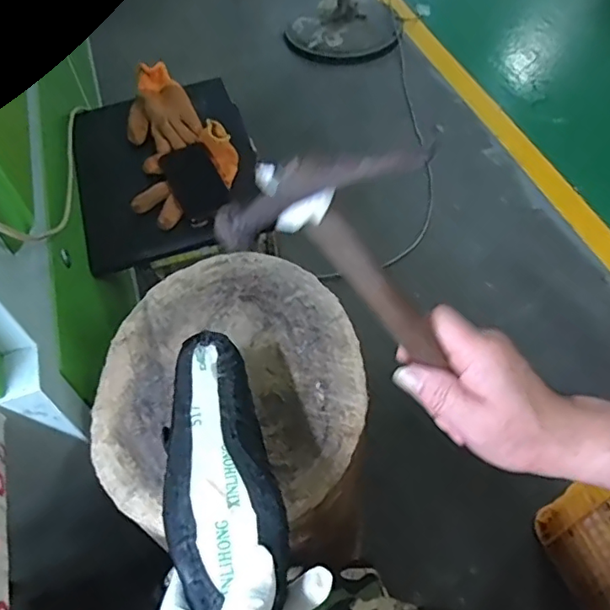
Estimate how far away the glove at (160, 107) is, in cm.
99.2
